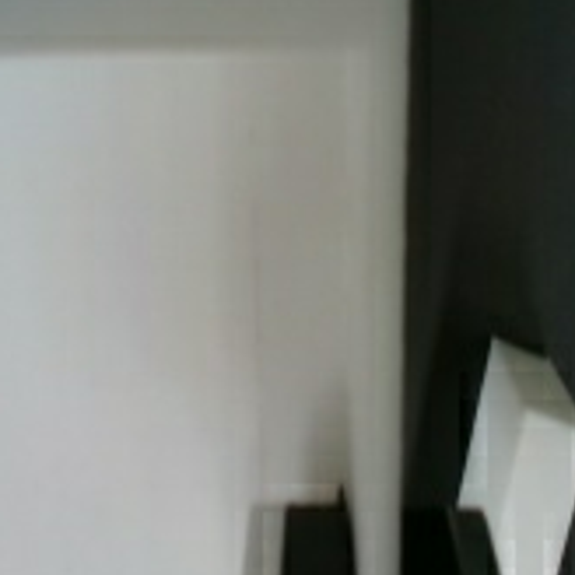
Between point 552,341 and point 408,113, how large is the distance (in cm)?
6.8

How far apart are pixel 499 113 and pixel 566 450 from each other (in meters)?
0.06

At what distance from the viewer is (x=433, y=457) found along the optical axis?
194mm

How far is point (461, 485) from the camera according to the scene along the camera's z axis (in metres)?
0.20

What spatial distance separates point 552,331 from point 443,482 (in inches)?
1.87

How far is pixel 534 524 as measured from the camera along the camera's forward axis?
0.17 meters

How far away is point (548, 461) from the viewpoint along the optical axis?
0.16 metres

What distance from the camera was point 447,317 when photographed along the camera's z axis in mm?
184

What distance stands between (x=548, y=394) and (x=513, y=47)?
61mm

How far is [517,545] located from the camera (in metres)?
0.17

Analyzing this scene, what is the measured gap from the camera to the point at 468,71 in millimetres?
169

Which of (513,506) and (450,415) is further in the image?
(450,415)

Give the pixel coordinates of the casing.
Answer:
(138, 254)

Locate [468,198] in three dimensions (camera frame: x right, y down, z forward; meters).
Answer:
(0.059, -0.016, 0.176)

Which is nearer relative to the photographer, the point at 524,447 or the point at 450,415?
the point at 524,447

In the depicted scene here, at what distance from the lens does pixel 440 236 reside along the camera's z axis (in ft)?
0.59

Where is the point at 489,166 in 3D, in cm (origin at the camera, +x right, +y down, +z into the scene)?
(6.5, -2.2, 17.4)
